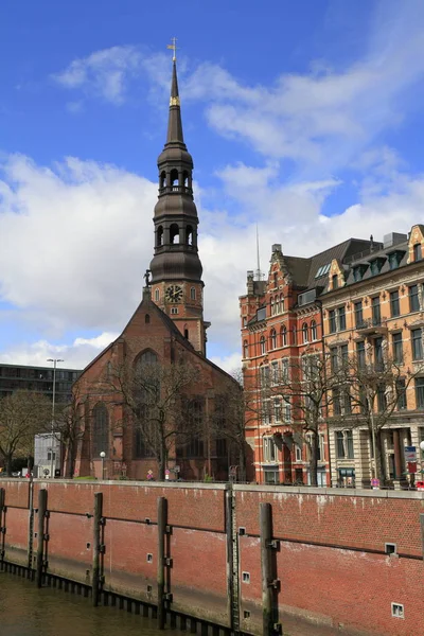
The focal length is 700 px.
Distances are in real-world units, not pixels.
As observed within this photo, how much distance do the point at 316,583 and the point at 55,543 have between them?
78.7 feet

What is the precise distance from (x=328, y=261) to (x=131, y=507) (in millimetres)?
34198

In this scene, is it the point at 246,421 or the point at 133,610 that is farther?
the point at 246,421

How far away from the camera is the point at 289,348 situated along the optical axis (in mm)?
60750

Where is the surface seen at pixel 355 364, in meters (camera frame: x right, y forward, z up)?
(9.55, 46.56, -3.07)

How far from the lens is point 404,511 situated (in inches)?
912

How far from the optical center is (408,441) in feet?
160

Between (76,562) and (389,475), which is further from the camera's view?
(389,475)

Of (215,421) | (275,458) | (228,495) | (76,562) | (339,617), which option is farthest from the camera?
(215,421)

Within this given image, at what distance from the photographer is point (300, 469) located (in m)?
60.1

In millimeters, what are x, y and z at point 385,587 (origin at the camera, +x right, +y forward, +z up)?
(5786, 23375, -9006)

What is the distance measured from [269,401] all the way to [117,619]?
2260 cm

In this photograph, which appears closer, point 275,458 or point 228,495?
point 228,495

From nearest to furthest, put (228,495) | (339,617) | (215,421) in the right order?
(339,617)
(228,495)
(215,421)

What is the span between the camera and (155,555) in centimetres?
3538

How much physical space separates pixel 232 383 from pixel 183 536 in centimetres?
4520

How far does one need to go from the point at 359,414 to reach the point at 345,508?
85.6 ft

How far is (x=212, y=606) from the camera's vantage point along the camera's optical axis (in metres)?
30.9

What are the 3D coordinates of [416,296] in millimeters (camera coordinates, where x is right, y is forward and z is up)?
(14126, 48469, 1504)

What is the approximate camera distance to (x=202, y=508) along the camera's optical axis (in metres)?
32.8

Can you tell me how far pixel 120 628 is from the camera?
3319cm

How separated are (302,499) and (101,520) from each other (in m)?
17.0

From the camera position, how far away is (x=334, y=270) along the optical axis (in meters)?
57.5
